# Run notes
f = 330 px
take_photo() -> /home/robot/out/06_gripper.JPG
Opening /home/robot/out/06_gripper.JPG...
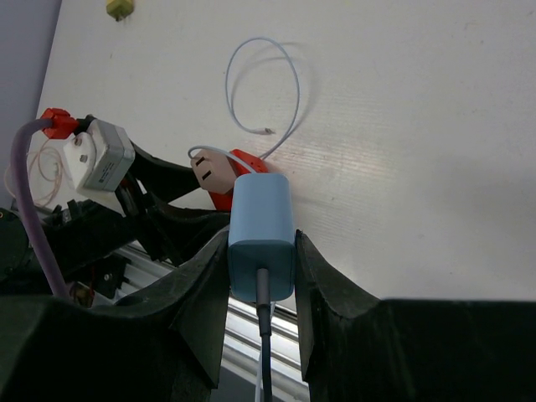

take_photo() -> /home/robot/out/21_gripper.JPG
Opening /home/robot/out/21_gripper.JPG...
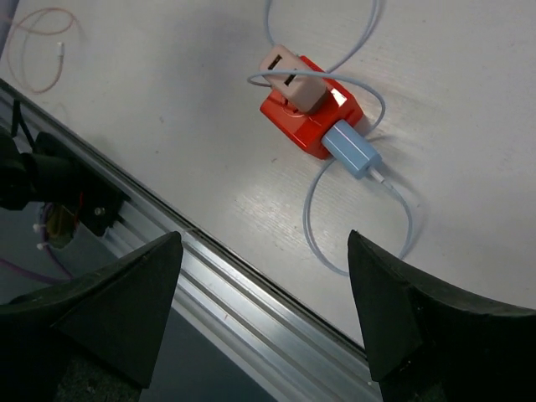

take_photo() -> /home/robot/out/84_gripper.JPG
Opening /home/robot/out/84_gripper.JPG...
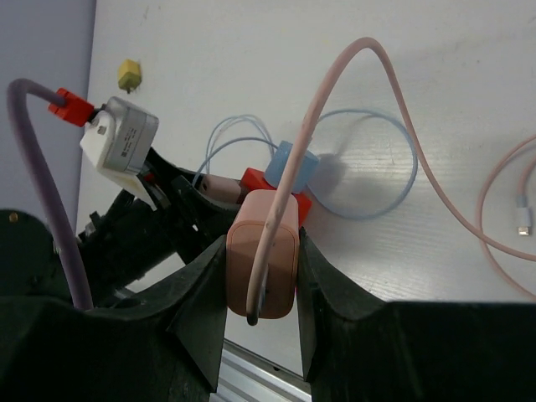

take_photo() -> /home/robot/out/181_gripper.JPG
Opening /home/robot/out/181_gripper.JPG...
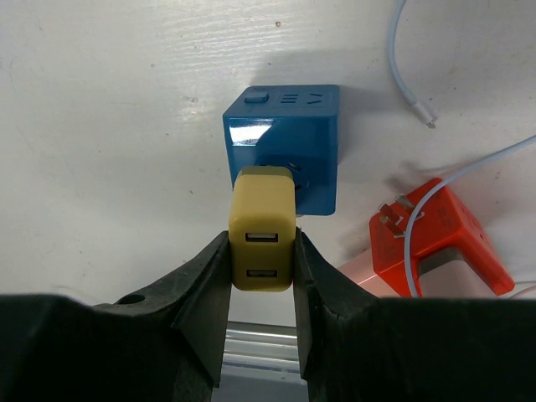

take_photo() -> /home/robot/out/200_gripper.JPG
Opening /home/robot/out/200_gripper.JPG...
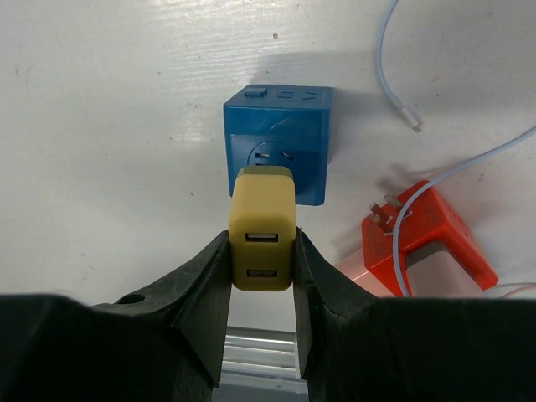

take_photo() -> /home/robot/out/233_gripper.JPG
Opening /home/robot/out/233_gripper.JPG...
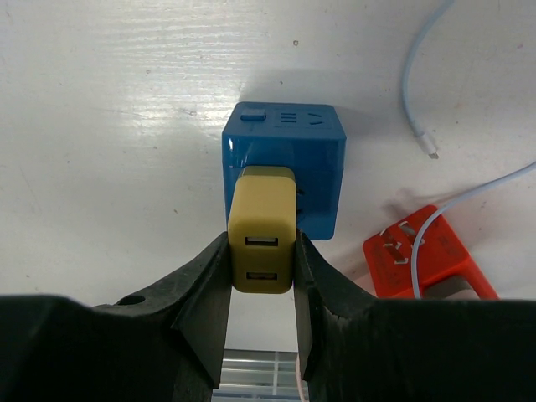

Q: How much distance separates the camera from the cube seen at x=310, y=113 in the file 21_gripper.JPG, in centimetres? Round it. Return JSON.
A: {"result_cm": 27}
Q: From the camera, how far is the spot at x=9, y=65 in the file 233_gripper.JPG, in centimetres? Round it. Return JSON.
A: {"result_cm": 19}
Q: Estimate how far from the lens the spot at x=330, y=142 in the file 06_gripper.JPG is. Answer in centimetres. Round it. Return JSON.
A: {"result_cm": 38}
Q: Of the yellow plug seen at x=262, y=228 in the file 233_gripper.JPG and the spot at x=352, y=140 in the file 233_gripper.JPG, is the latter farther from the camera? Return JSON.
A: {"result": true}
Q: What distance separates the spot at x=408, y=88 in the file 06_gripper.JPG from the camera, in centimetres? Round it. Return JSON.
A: {"result_cm": 35}
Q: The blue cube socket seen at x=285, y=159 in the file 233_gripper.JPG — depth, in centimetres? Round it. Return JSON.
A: {"result_cm": 15}
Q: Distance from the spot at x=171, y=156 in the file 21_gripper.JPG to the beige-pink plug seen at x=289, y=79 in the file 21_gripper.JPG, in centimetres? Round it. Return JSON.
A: {"result_cm": 22}
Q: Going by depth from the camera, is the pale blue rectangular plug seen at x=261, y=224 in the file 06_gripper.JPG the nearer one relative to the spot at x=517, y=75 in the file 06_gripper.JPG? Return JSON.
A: {"result": true}
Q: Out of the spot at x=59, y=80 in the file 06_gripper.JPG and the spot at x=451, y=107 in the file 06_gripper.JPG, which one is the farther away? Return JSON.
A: {"result": "spot at x=59, y=80 in the file 06_gripper.JPG"}
